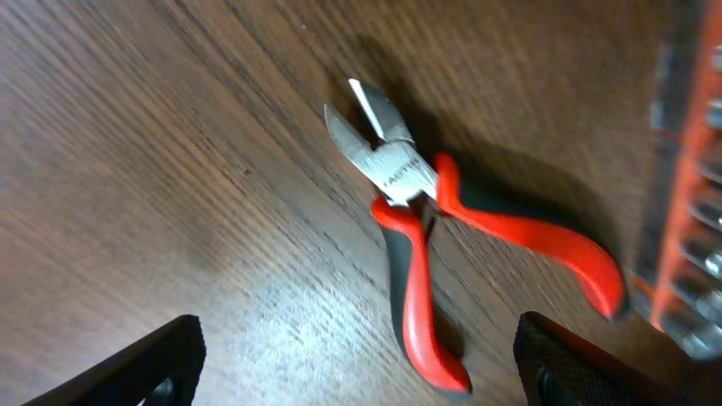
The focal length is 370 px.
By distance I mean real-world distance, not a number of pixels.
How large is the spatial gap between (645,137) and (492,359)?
0.091 meters

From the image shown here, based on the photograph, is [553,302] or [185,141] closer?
[185,141]

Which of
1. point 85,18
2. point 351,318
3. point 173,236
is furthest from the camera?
point 351,318

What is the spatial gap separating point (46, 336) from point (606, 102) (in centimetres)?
17.7

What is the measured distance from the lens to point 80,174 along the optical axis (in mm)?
91

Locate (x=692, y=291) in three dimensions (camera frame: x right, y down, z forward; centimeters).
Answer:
(9.4, 2.5, 10.4)

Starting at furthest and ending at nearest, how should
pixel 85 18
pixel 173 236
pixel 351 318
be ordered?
pixel 351 318
pixel 173 236
pixel 85 18

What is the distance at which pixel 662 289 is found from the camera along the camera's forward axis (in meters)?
0.111

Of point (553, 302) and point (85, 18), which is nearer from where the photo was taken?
point (85, 18)

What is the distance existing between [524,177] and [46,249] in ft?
0.439

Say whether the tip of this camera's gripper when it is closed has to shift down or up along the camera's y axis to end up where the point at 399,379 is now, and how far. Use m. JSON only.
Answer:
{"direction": "down", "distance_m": 0.033}

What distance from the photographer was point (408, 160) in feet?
0.282

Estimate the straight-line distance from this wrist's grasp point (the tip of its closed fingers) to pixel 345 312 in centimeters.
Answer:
2.5

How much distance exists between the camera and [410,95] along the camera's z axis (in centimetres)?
8.9

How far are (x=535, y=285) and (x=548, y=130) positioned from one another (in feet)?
0.178

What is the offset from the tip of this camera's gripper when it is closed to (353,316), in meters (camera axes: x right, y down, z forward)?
(-0.002, 0.003, 0.026)

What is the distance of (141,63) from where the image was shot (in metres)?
0.081

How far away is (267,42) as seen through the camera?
3.19 inches

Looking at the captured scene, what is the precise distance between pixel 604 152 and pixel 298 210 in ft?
0.284

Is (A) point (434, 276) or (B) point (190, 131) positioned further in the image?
(A) point (434, 276)

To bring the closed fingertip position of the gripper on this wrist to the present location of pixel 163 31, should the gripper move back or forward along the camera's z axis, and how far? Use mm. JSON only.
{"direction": "back", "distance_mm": 17}

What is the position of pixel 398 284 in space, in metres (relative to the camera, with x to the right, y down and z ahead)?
(0.011, 0.023, 0.105)

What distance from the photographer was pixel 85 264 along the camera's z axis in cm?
10.3

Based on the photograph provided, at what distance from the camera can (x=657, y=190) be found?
108mm

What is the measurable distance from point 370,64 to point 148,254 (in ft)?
0.263

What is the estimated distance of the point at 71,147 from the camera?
0.287 feet

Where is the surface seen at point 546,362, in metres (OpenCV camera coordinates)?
(0.041, 0.035, 0.080)
